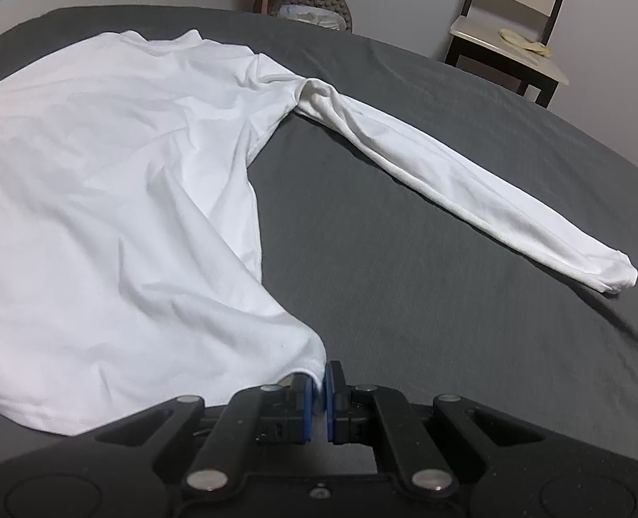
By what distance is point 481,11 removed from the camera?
50.84 inches

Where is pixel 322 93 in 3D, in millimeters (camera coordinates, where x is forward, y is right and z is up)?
(370, 3, 170)

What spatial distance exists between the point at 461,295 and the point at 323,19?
1497 millimetres

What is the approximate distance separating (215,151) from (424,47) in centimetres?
163.5

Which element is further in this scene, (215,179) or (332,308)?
(215,179)

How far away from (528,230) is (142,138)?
1.173 ft

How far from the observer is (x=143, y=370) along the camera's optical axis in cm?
19.0

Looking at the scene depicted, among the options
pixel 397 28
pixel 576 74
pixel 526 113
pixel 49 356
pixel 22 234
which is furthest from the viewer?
pixel 397 28

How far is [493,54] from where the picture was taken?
105.2 cm

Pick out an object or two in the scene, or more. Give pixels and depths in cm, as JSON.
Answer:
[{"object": "wooden chair", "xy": [514, 11], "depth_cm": 122.0}, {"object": "white long-sleeved shirt", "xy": [96, 192], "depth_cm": 27.0}, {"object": "dark grey bed sheet", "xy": [415, 243], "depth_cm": 28.9}]

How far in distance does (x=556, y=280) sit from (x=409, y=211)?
0.477 ft

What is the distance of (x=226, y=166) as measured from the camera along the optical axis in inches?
11.98

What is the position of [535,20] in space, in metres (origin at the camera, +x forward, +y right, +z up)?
(1.202, 0.895, 1.019)

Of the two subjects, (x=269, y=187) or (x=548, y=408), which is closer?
(x=548, y=408)

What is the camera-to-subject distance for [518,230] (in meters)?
0.31

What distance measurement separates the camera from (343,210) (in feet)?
0.98

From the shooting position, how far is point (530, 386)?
0.23 metres

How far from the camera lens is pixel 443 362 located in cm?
22.9
